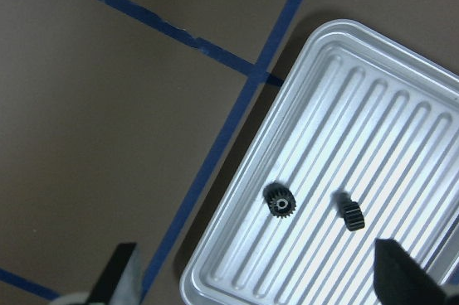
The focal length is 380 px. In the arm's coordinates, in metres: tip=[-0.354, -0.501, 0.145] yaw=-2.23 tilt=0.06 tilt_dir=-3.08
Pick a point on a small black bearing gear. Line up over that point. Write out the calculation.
Small black bearing gear: at (280, 200)
Where the gripper would land: (234, 161)
Gap right in the image ≈ 0.033 m
Gap up in the image ≈ -0.028 m
Image right, in the arm's axes = (cos(yaw), sin(yaw)) = (cos(-2.23), sin(-2.23)) = (-0.612, -0.790)
Image up, in the arm's axes = (-sin(yaw), cos(yaw)) = (0.790, -0.612)
Move = gap right × image right + gap up × image up = 0.033 × (-0.612, -0.790) + (-0.028) × (0.790, -0.612) = (-0.042, -0.009) m
Target = tip + move = (-0.354, -0.501) + (-0.042, -0.009) = (-0.396, -0.510) m
Distance to move = √((-0.042)² + (-0.009)²) = 0.043 m
Lined up to begin with (within 0.02 m)? 0.043 ≥ 0.02, so no
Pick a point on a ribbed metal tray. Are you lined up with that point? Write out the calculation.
Ribbed metal tray: at (368, 121)
Where the gripper would land: (234, 161)
Gap right in the image ≈ 0.103 m
Gap up in the image ≈ 0.030 m
Image right, in the arm's axes = (cos(yaw), sin(yaw)) = (cos(-2.23), sin(-2.23)) = (-0.612, -0.790)
Image up, in the arm's axes = (-sin(yaw), cos(yaw)) = (0.790, -0.612)
Move = gap right × image right + gap up × image up = 0.103 × (-0.612, -0.790) + 0.030 × (0.790, -0.612) = (-0.039, -0.100) m
Target = tip + move = (-0.354, -0.501) + (-0.039, -0.100) = (-0.393, -0.601) m
Distance to move = √((-0.039)² + (-0.100)²) = 0.107 m
Lined up (within 0.02 m)? 0.107 ≥ 0.02, so no
